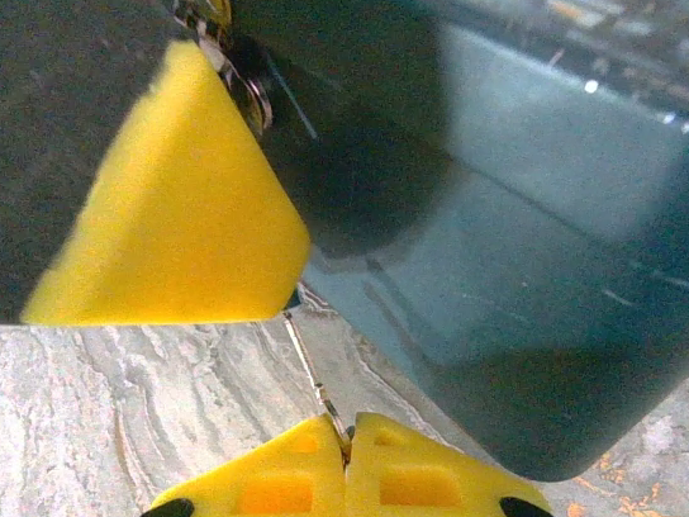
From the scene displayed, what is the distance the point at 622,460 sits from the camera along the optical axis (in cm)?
11.9

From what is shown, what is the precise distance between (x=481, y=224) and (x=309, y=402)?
3.76 inches

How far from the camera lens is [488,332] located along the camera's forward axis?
7.9 cm

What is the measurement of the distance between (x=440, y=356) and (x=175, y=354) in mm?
103

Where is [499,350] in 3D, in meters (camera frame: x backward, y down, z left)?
(-0.079, 0.015, -0.025)

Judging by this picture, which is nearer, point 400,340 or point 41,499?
point 400,340

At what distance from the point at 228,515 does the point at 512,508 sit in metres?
0.035

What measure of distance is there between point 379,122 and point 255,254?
0.026 m

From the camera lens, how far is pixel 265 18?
0.242 feet

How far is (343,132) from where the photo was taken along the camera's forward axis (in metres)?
0.078

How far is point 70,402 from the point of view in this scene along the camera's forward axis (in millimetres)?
165

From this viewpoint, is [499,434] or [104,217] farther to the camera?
[499,434]

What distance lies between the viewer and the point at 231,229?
0.216 ft

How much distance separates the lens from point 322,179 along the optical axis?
91 millimetres

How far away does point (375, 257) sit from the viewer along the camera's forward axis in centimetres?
9.2

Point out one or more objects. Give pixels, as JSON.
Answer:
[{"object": "key", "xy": [319, 392]}]

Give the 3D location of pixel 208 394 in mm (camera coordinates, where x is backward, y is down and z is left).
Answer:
(-154, 43, 43)

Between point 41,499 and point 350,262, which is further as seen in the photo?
point 41,499
